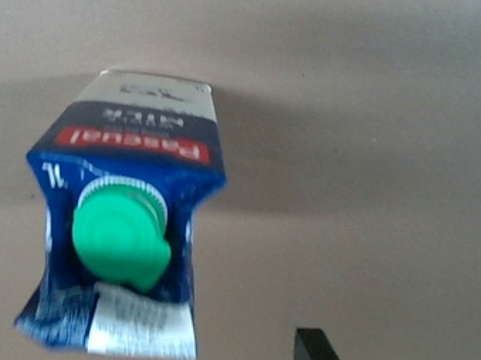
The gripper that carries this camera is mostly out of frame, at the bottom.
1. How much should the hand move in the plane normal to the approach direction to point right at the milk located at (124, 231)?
left 0.4 centimeters, up 3.5 centimeters
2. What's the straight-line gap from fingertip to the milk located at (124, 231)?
3.8 centimeters
